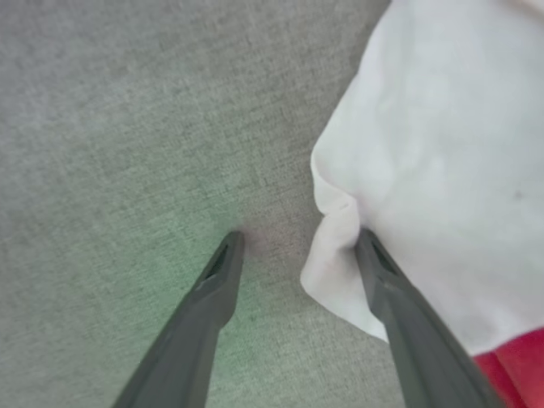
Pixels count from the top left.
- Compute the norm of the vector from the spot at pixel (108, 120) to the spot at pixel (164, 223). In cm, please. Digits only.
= 4.0
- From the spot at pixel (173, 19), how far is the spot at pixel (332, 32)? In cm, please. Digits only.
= 5.1
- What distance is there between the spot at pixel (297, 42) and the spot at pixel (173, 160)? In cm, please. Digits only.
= 5.8
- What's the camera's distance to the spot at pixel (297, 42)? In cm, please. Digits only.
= 8.9
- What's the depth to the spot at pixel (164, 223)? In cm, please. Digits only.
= 10.6
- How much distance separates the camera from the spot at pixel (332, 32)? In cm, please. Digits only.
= 8.7
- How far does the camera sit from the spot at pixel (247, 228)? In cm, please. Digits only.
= 10.6
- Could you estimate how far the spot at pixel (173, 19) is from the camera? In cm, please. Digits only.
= 8.9
